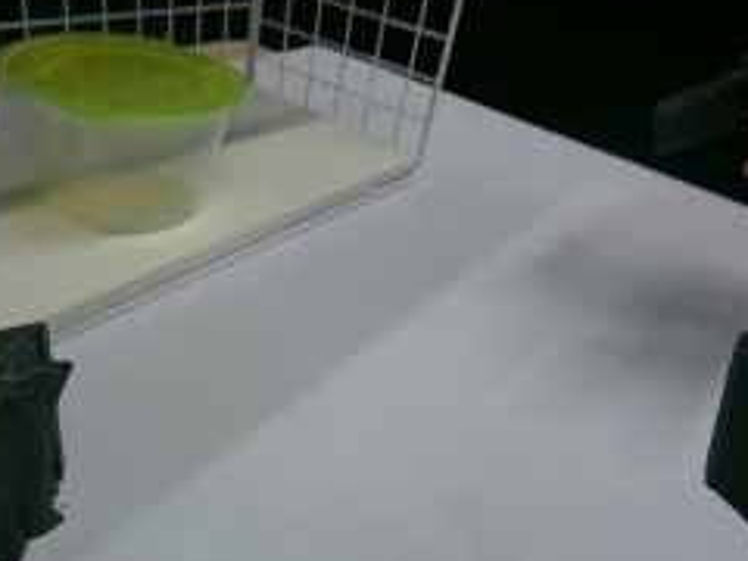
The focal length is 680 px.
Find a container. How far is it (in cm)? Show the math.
Location: (129, 135)
Endpoints: (15, 100), (212, 159)
Apparent size = sqrt((212 - 15)^2 + (159 - 100)^2) = 206 px
Physical size: about 8.2 cm
Distance = focal length * physical size / apparent size = 680 * 8.2 / 206 = 27.1 cm
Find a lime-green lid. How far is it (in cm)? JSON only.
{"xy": [126, 79], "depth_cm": 31.1}
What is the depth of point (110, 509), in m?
0.206
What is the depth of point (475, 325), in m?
0.323
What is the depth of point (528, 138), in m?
0.556
